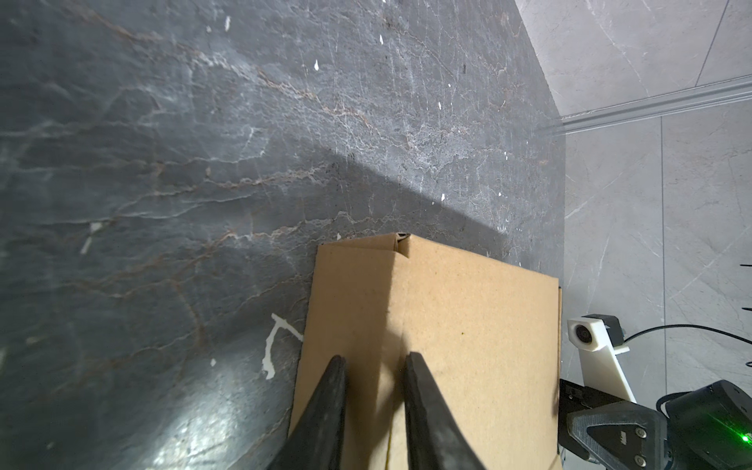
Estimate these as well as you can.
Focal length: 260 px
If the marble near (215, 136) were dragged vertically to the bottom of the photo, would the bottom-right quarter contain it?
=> no
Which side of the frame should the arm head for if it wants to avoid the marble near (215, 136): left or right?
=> right
